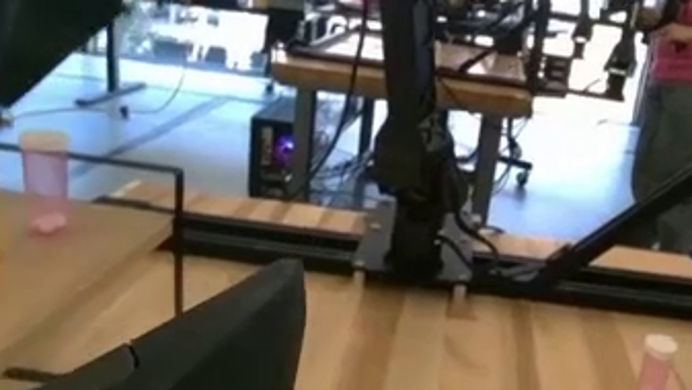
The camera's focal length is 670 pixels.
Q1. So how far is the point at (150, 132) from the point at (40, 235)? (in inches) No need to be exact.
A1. roughly 137in

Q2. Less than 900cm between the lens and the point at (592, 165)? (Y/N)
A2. Y

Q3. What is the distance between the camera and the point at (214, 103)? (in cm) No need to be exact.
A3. roughly 442cm

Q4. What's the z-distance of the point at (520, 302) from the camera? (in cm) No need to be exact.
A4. roughly 70cm

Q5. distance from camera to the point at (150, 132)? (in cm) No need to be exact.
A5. roughly 378cm

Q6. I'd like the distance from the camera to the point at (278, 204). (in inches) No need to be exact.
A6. roughly 35in

